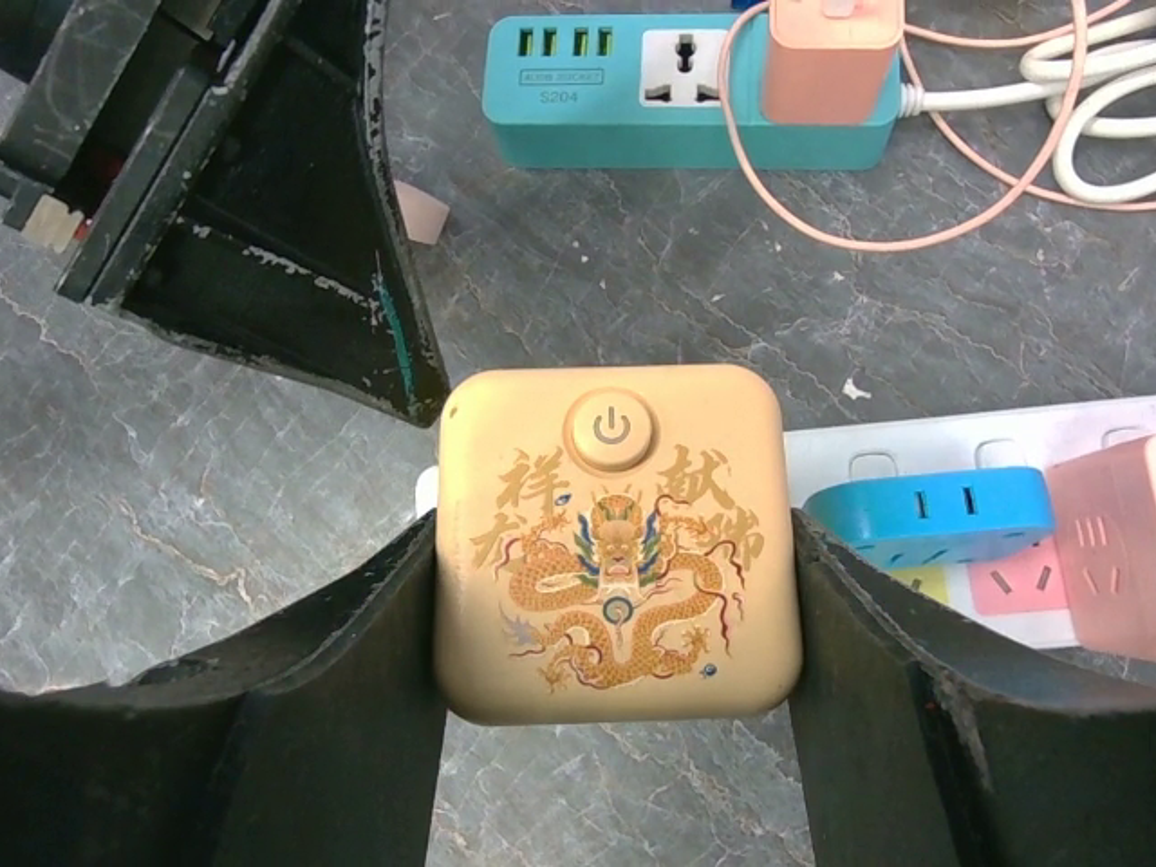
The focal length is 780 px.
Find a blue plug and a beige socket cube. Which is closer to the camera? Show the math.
Blue plug: at (938, 519), depth: about 19.9 cm
Beige socket cube: at (613, 515), depth: about 11.9 cm
Depths: 11.9 < 19.9
Closer: beige socket cube
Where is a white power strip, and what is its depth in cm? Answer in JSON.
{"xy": [1044, 434], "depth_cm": 25.7}
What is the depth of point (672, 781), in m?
0.272
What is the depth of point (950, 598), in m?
0.249
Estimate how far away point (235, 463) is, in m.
0.309
